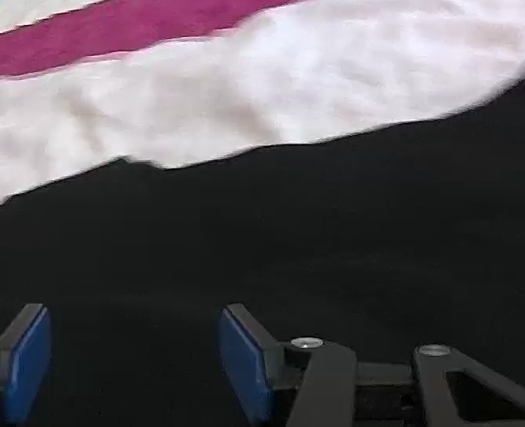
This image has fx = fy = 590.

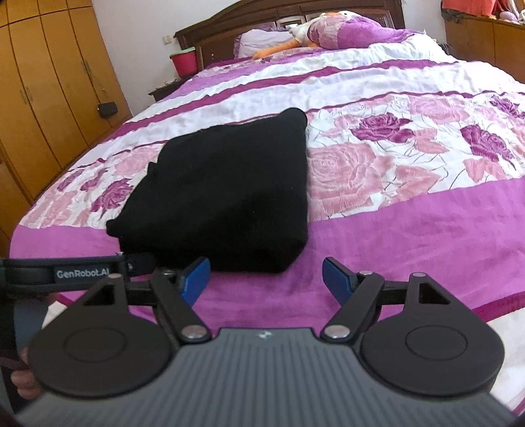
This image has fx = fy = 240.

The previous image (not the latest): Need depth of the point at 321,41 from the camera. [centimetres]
~38.1 cm.
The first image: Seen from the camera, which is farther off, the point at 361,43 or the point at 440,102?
The point at 361,43.
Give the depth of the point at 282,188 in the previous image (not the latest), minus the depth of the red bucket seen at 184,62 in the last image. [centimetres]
-155.1 cm.
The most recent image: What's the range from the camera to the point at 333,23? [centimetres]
~93.5 cm.
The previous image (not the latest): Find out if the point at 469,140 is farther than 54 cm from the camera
No.
